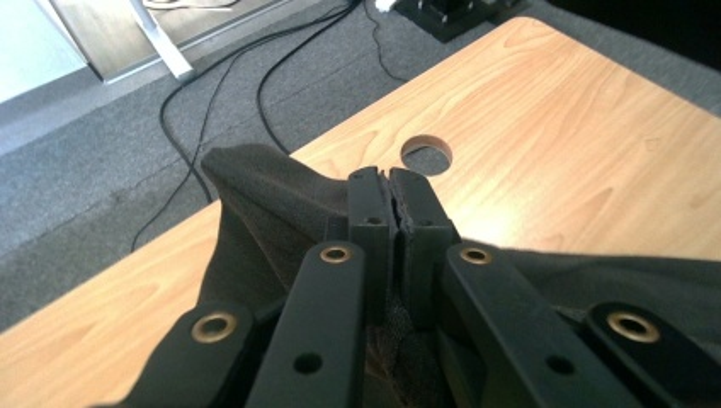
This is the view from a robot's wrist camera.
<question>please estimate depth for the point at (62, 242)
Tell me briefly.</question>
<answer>103.1 cm from the camera.</answer>
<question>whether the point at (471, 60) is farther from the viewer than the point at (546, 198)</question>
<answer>yes</answer>
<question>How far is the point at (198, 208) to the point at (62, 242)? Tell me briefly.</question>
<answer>roughly 38.5 cm</answer>
